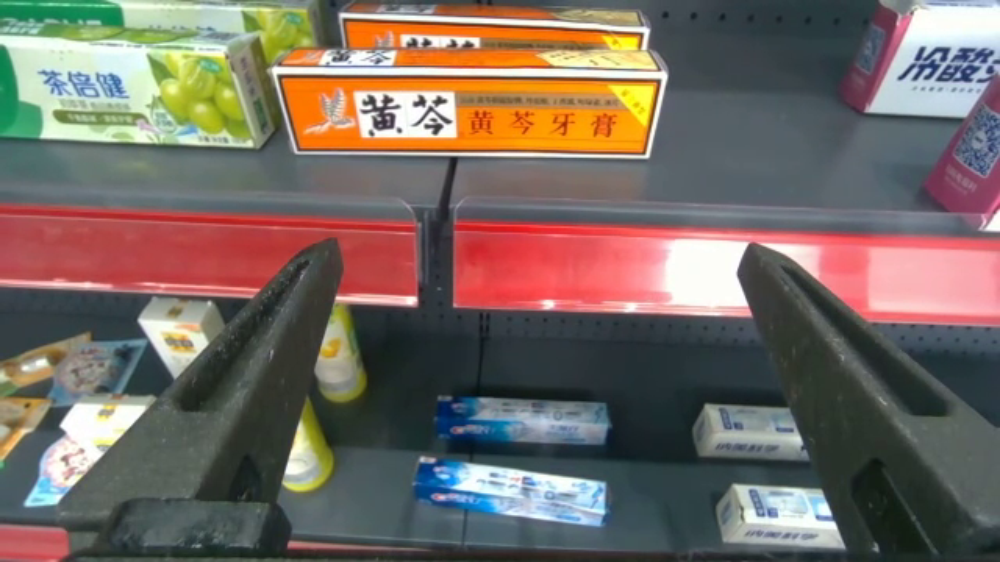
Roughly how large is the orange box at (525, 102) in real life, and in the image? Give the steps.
Real span ≈ 18.8 cm
Opposite edges: (281, 101), (659, 104)
Apparent span = sqrt((659 - 281)^2 + (104 - 101)^2) = 378 px
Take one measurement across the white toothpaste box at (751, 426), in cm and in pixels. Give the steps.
Real span ≈ 6.0 cm
Opposite edges: (750, 457), (752, 405)
Apparent span = sqrt((752 - 750)^2 + (457 - 405)^2) = 52 px
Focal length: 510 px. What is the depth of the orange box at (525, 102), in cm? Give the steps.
Depth = focal length * real span / apparent span = 510 * 18.8 / 378 = 25.4 cm
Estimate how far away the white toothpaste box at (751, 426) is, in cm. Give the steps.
Depth = focal length * real span / apparent span = 510 * 6.0 / 52 = 58.8 cm
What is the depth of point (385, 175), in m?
0.257
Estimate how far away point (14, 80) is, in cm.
25.4
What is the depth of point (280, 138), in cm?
28.4
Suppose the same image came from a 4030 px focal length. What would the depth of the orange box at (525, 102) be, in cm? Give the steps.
Depth = focal length * real span / apparent span = 4030 * 18.8 / 378 = 200.4 cm
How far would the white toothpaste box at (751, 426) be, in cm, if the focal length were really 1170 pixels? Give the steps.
Depth = focal length * real span / apparent span = 1170 * 6.0 / 52 = 135.0 cm
